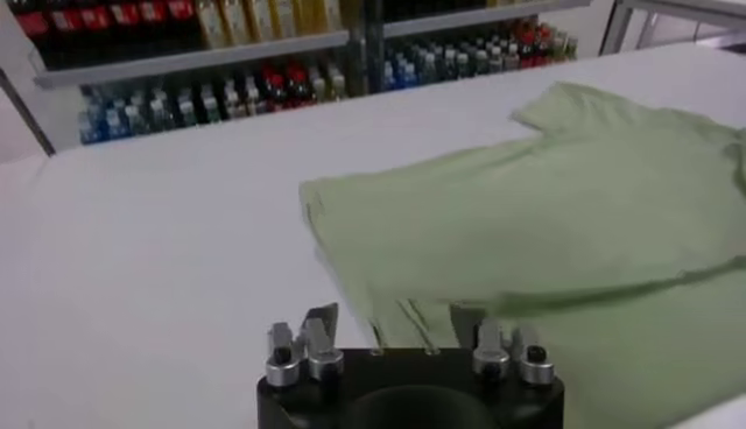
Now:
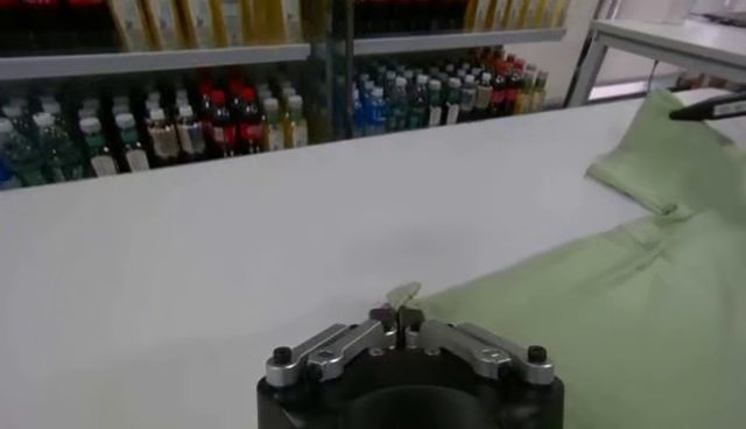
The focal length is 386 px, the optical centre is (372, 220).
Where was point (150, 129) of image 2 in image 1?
[228, 109]
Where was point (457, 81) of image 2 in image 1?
[484, 53]
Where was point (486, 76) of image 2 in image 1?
[513, 47]
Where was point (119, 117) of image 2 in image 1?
[206, 100]
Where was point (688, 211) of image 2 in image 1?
[573, 133]
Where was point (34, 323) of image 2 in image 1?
[183, 184]
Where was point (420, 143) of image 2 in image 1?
[400, 99]
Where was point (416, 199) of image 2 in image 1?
[385, 131]
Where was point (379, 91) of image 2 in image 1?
[411, 67]
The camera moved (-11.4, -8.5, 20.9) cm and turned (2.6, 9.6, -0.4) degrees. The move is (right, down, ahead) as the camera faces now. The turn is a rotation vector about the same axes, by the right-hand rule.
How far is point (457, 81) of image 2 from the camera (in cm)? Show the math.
Match in image 1: (484, 53)
Lens distortion: small
Corrected for the turn = (484, 53) rotated by (-2.6, -9.6, 0.4) degrees = (416, 79)
Disparity in x = 416 − 457 = -41 px
Pixels from centre = 416 − 372 = 44 px
Depth = (focal length × move right − pixels from centre × move ahead) ÷ disparity = (386 × (-11.4) − 44 × 20.9) ÷ (-41) = (-4400.4 − 919.6) ÷ (-41) = -5320 ÷ (-41) = 129.8 cm
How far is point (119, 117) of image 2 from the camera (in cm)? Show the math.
Match in image 1: (206, 100)
Lens distortion: small
Corrected for the turn = (206, 100) rotated by (-2.6, -9.6, 0.4) degrees = (127, 107)
Disparity in y = 107 − 117 = -10 px
Pixels from centre = 107 − 220 = -113 px
Depth = (focal length × move down − pixels from centre × move ahead) ÷ disparity = (386 × (-8.5) − (-113) × 20.9) ÷ (-10) = (-3281 − (-2361.7)) ÷ (-10) = -919.3 ÷ (-10) = 91.9 cm
